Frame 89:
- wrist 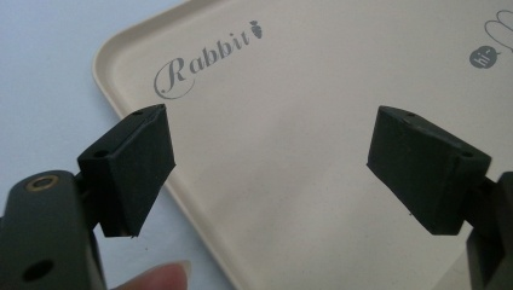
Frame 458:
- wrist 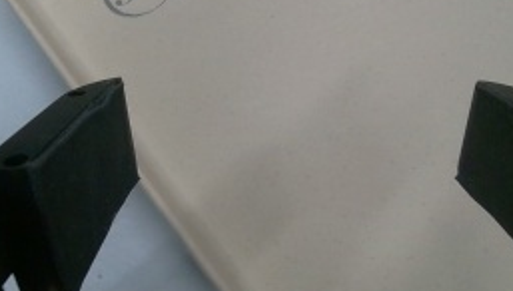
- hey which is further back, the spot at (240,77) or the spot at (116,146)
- The spot at (240,77).
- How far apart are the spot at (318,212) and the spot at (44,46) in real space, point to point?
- 10.9 cm.
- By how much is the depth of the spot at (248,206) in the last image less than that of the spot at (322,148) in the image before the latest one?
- 3.0 cm.
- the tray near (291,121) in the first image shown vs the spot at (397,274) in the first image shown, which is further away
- The tray near (291,121) in the first image shown.
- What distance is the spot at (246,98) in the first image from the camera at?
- 18.6 cm.
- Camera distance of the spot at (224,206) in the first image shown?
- 15.5 cm.
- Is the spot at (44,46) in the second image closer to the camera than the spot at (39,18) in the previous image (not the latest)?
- Yep.
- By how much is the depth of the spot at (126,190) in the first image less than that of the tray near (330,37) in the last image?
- 9.5 cm.
